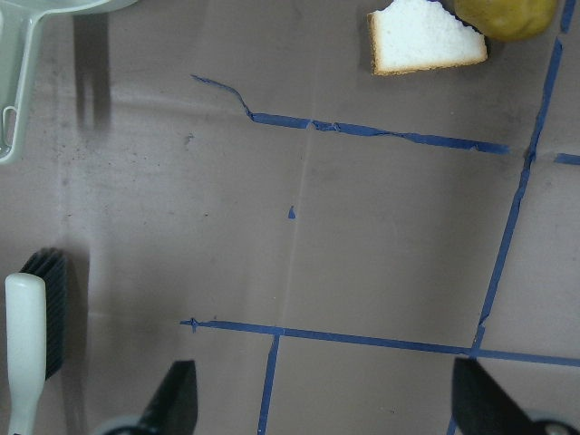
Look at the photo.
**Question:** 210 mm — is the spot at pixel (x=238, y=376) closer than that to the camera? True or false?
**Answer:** False

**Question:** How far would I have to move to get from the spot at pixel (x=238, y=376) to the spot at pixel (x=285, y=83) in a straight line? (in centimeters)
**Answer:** Approximately 34.2 cm

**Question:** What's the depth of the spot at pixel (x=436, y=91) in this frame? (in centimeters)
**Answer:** Approximately 42.5 cm

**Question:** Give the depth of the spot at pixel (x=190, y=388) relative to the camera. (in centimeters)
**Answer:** Approximately 13.9 cm

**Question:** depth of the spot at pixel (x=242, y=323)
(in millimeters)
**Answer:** Approximately 490 mm

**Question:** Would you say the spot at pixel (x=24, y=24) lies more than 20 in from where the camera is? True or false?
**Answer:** False

